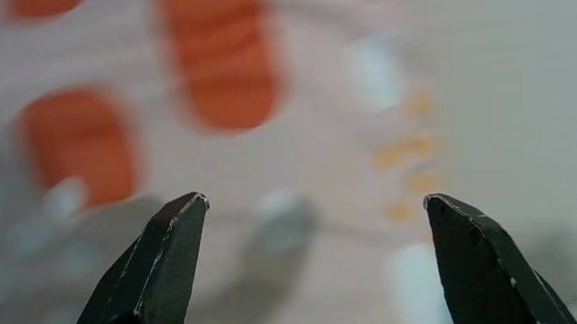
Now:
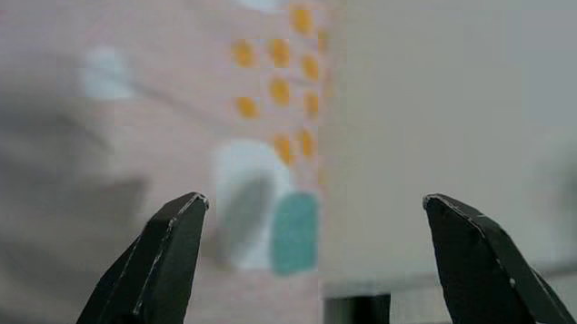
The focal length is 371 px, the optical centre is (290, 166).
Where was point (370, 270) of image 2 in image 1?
out of view
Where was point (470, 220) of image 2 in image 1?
on the gripper
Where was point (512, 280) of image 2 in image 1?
on the gripper
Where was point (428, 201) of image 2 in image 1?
on the gripper
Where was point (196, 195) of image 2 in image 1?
on the gripper
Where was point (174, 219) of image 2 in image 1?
on the gripper
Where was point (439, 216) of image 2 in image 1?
on the gripper
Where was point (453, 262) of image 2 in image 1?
on the gripper
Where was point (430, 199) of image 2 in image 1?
on the gripper
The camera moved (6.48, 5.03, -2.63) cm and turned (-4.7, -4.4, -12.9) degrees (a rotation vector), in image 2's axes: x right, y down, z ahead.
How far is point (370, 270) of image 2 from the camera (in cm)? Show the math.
In image 1: out of view, so can't triangulate
Estimated depth ≈ 30.5 cm
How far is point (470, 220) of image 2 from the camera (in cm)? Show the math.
In image 1: it moves with the camera, so can't triangulate
Estimated depth ≈ 8.9 cm
